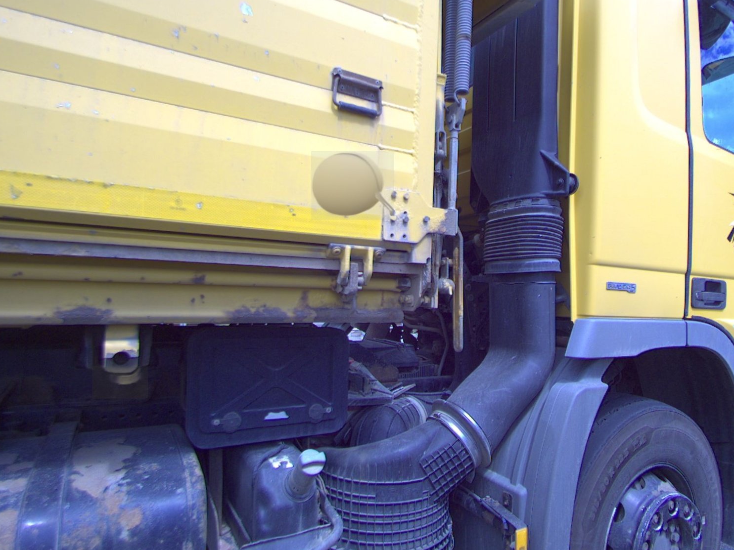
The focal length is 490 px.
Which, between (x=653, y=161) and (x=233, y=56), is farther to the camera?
(x=653, y=161)

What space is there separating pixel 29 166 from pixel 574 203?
1.52 meters

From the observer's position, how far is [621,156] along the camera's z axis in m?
1.57

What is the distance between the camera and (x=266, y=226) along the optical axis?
4.64ft

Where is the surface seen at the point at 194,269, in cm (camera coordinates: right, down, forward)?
(-41, -1, 119)

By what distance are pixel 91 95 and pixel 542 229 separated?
129 cm

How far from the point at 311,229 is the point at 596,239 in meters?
0.94

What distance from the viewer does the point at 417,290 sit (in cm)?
263

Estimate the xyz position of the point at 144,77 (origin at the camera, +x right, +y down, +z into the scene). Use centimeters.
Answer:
(-54, -47, 125)

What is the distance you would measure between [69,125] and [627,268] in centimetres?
162

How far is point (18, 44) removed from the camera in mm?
1110

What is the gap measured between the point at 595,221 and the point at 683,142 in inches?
28.4

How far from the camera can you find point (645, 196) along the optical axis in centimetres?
152

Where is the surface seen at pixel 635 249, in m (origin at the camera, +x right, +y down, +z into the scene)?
(0.89, -0.08, 1.55)

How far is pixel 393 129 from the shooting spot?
1.23 m

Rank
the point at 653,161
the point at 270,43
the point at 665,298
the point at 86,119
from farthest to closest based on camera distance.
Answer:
the point at 665,298 > the point at 653,161 > the point at 86,119 > the point at 270,43

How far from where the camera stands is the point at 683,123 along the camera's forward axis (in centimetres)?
170

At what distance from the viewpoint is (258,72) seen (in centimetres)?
109

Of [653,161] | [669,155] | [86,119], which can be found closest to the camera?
[86,119]

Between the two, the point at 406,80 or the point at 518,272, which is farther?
the point at 518,272

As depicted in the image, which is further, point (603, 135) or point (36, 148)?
point (603, 135)

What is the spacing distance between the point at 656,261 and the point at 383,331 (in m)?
1.95

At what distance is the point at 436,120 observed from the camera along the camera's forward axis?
3.88ft
